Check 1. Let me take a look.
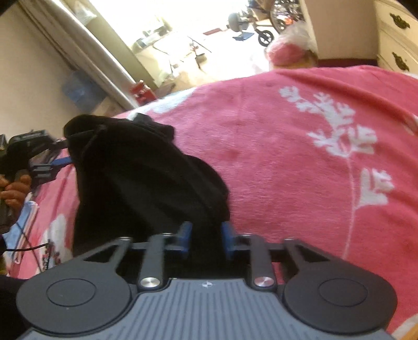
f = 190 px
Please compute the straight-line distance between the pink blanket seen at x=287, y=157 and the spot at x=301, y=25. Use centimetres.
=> 139.5
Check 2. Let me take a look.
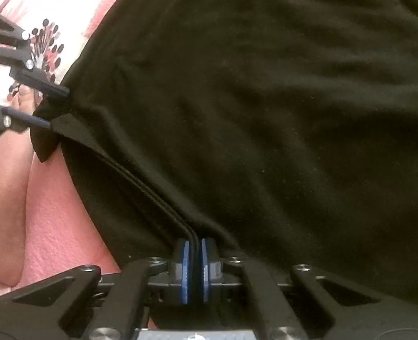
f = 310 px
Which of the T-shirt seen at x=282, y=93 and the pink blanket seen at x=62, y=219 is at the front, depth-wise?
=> T-shirt
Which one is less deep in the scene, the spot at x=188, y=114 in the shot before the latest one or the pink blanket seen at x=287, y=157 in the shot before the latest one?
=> pink blanket seen at x=287, y=157 in the shot before the latest one
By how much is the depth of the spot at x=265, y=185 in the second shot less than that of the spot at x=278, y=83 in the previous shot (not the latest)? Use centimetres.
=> 9.1
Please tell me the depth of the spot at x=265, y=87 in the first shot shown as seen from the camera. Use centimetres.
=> 25.1
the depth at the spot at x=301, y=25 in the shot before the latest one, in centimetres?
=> 91.6
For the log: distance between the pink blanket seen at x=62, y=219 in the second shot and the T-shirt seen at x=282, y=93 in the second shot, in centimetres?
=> 19.2
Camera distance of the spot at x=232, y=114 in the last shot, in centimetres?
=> 17.1
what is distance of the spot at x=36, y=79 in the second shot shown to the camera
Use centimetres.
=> 22.7
